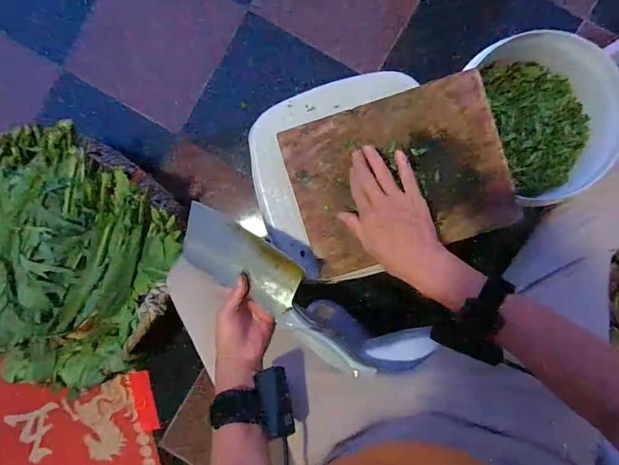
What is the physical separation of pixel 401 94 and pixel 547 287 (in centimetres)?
31.3

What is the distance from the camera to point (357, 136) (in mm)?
481

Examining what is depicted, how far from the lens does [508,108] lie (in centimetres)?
56.4

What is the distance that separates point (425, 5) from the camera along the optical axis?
0.829 m

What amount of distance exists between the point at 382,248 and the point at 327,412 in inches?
8.34

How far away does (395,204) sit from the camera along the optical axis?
41.0 centimetres

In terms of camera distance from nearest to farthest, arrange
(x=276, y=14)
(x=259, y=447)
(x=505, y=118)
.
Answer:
1. (x=259, y=447)
2. (x=505, y=118)
3. (x=276, y=14)

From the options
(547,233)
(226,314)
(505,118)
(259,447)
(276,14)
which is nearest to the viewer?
(259,447)

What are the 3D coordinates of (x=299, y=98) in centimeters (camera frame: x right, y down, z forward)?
(-1.4, -17.7, 49.4)

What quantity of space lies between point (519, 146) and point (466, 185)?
0.171 m

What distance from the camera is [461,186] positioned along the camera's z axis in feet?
1.526

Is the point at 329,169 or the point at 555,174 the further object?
the point at 555,174

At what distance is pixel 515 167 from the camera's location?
0.569 meters

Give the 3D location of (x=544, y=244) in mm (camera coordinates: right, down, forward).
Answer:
(319, 16, 507)

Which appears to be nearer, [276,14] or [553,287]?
[553,287]

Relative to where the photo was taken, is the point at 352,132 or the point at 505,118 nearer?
the point at 352,132

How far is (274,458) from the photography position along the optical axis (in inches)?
15.45

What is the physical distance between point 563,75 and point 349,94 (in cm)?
37.3

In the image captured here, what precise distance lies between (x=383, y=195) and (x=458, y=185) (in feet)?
0.387

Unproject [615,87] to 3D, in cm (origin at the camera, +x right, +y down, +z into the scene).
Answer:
(43.3, -20.5, 52.9)

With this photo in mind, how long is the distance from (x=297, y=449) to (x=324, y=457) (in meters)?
0.031

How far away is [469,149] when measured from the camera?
462 millimetres

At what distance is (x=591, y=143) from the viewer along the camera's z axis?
563 mm
